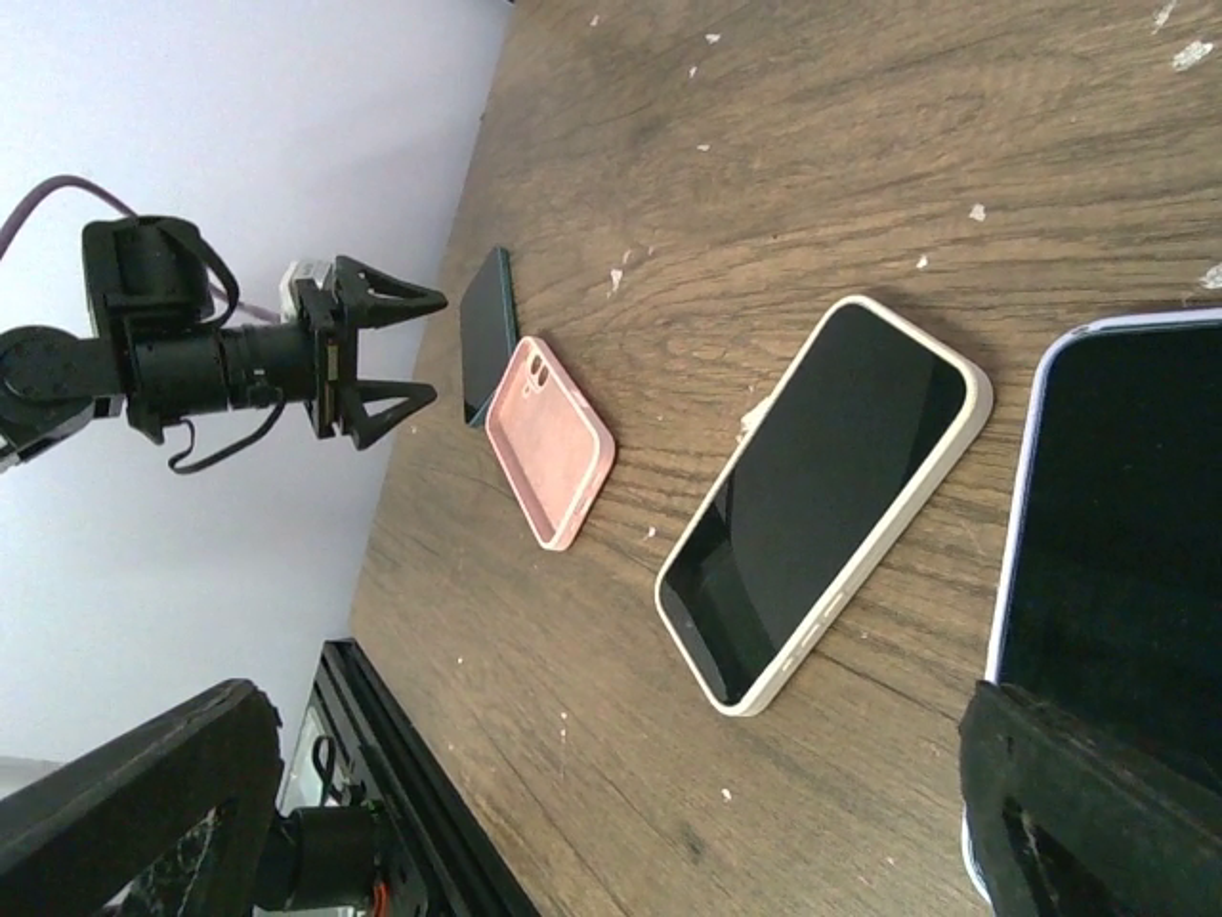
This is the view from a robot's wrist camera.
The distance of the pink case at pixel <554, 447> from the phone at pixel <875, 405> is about 23.3 centimeters.
